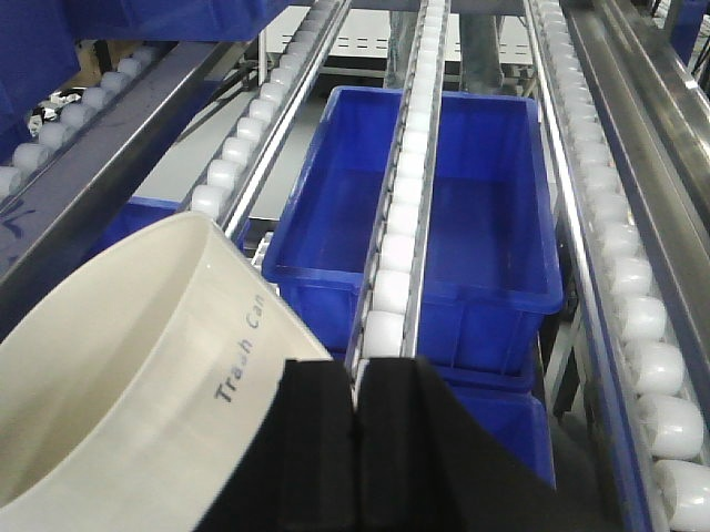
- closer to camera (pixel 100,435 vs pixel 425,214): pixel 100,435
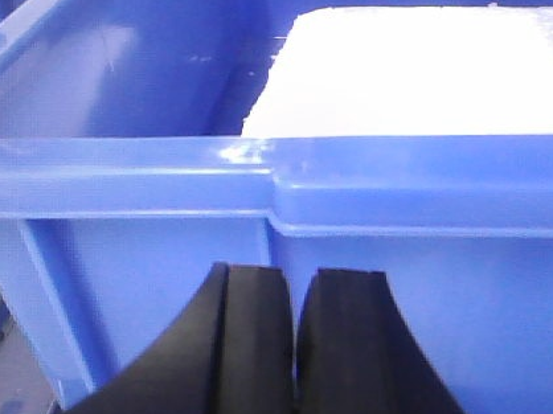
- closer to camera (pixel 377,58 vs pixel 77,3): pixel 77,3
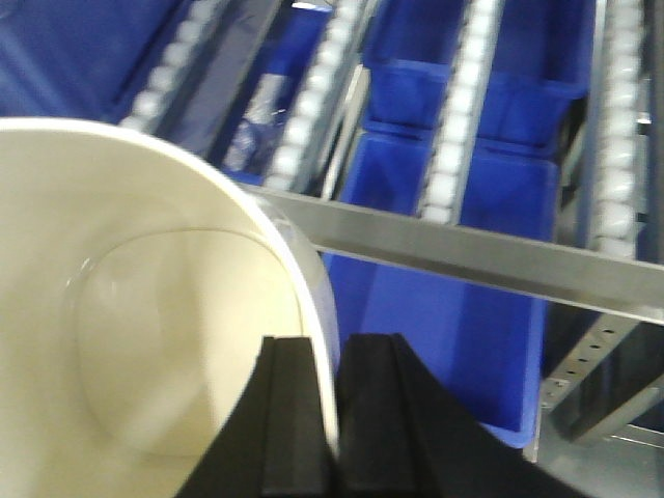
- closer to camera (pixel 168,183 vs pixel 506,220): pixel 168,183
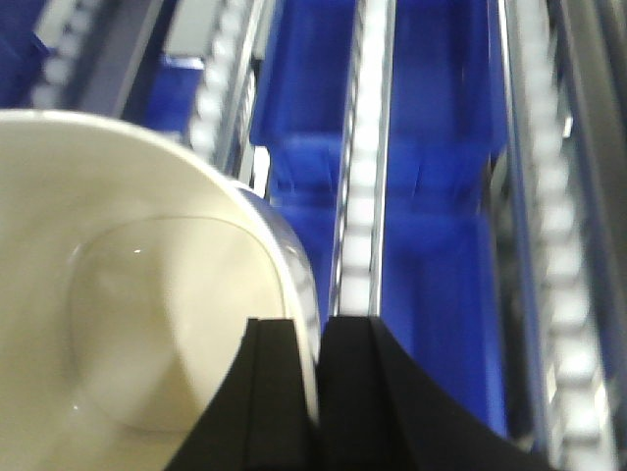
- closer to camera (pixel 409,334 vs the white bin seen at 146,314): the white bin seen at 146,314
